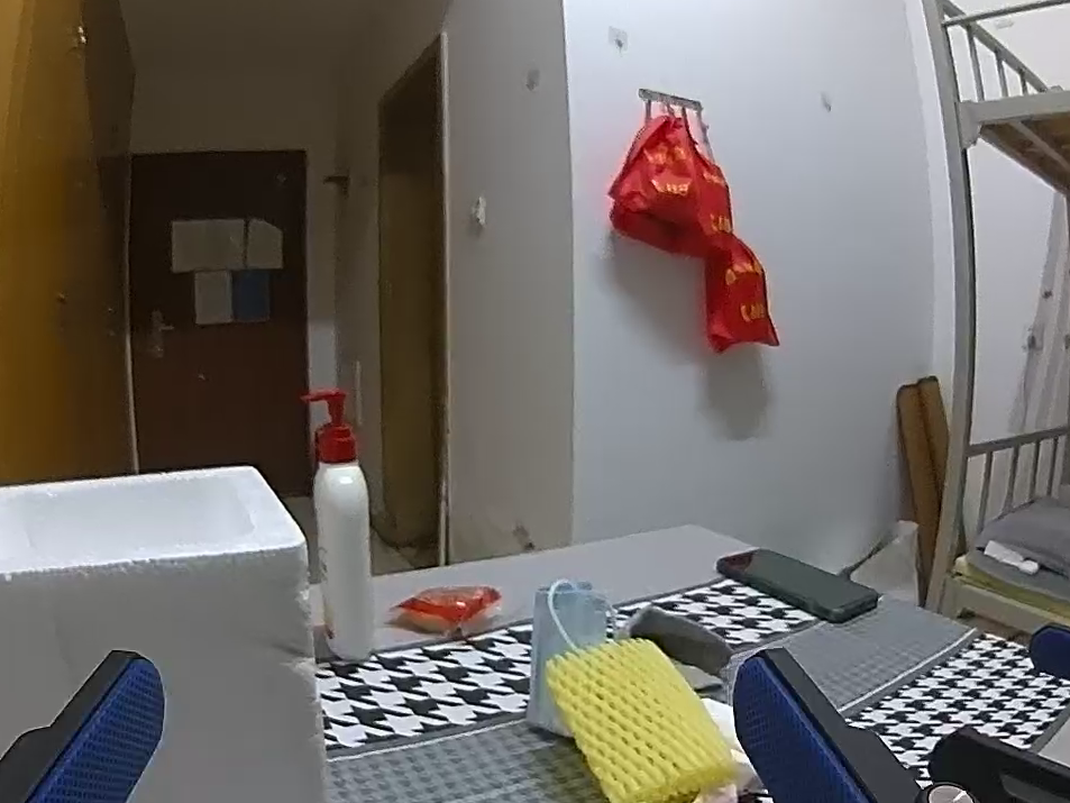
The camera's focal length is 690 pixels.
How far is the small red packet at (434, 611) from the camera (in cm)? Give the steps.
True span ≈ 8.5 cm
Opposite edges: (394, 613), (497, 609)
Apparent span = √((497 − 394)² + (613 − 609)²) = 103 px
Distance from the camera = focal length × true span / apparent span = 690 × 8.5 / 103 = 56.9 cm
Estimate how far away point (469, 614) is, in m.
0.546
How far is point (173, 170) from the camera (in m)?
3.526
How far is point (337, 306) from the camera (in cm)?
385.4
